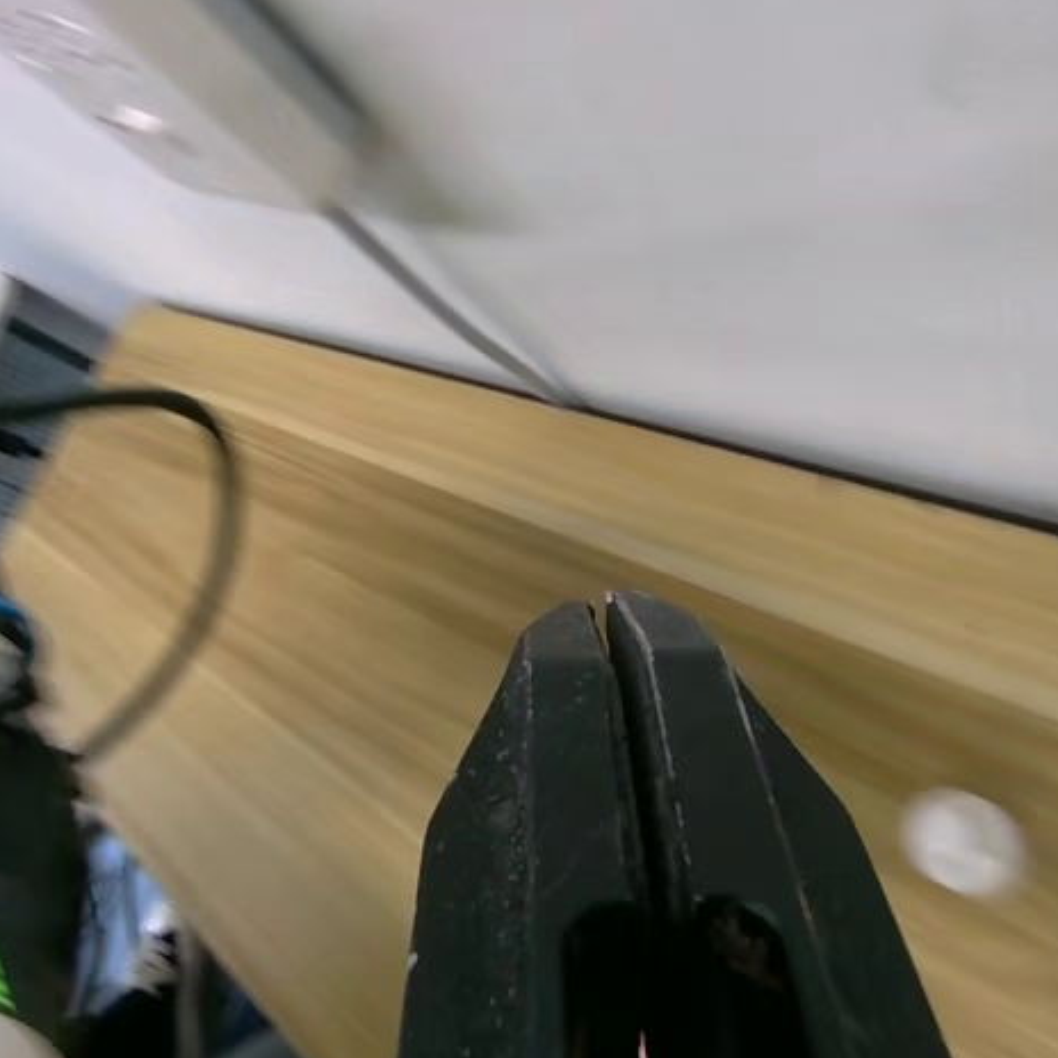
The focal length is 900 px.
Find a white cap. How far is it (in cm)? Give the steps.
Pixel: (963, 840)
Endpoints: (944, 885), (986, 801)
Size in the image = √((986 − 944)² + (885 − 801)²) = 94 px
Physical size ≈ 2.6 cm
Distance from the camera = focal length × physical size / size in the image = 900 × 2.6 / 94 = 24.9 cm
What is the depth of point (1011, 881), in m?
0.239
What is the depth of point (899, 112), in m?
0.171
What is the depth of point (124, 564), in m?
0.557
